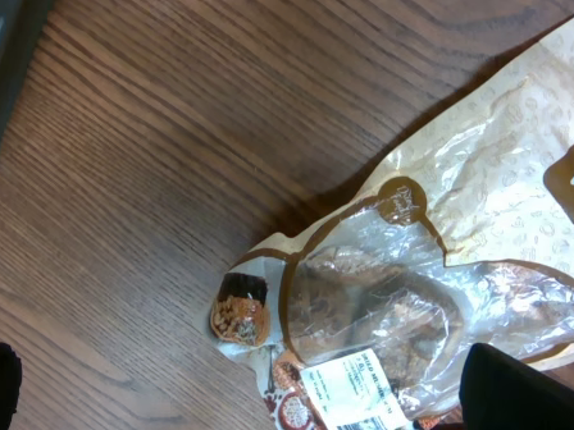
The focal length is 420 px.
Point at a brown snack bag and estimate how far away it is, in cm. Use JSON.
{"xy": [478, 250], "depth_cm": 18.4}
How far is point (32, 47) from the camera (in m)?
0.228
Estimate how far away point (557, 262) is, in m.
0.174
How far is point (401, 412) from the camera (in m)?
0.206
